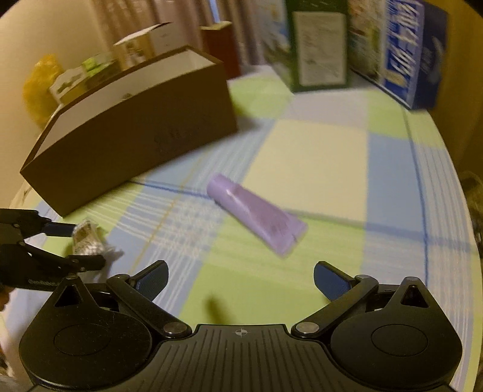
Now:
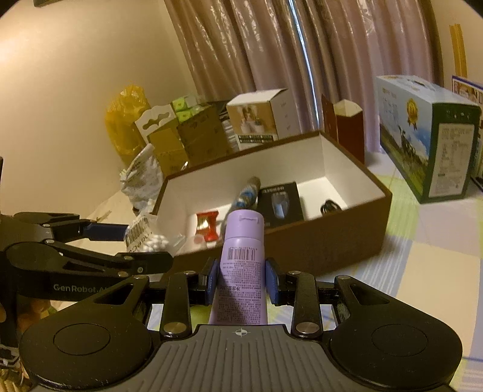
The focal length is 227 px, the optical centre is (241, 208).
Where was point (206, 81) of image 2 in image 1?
[118, 38]
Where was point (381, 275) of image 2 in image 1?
[236, 148]
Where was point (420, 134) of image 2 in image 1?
[281, 28]
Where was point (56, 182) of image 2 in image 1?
out of view
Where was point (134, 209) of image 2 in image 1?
hidden
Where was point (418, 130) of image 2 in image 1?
[279, 26]
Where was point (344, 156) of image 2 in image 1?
[200, 57]
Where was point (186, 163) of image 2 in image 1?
hidden
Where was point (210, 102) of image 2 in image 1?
hidden
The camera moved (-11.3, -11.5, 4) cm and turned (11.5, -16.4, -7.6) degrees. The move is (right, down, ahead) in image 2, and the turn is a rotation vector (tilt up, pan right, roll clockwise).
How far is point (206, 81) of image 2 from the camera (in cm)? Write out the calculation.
In image 1: (118, 38)
Lens distortion: too large to triangulate
Estimated depth ≈ 171.2 cm
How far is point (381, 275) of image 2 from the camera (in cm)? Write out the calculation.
In image 1: (236, 148)
Lens distortion: too large to triangulate
Estimated depth ≈ 27.6 cm
